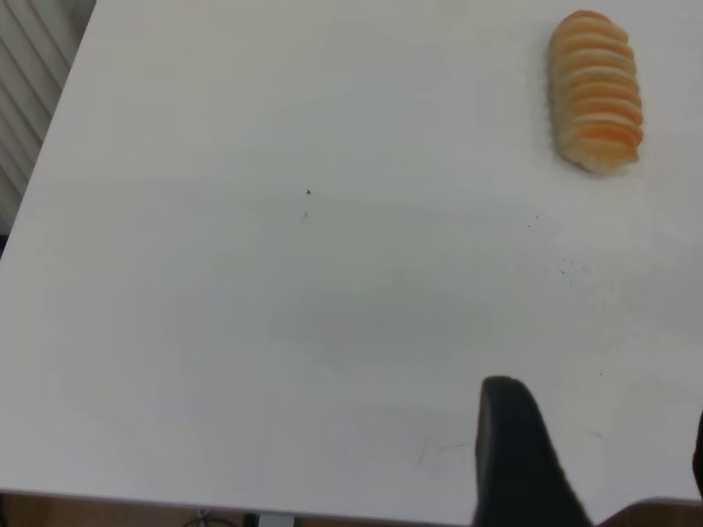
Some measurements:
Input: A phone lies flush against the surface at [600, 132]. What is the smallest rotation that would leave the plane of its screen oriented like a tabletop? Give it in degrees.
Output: About 17 degrees.
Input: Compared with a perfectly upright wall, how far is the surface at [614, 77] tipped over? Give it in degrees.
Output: About 78 degrees.
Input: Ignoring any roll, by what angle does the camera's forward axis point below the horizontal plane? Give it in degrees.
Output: About 62 degrees.
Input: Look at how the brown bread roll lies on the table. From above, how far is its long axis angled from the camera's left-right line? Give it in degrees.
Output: About 85 degrees.
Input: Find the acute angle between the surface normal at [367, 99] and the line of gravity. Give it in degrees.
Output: About 0 degrees.
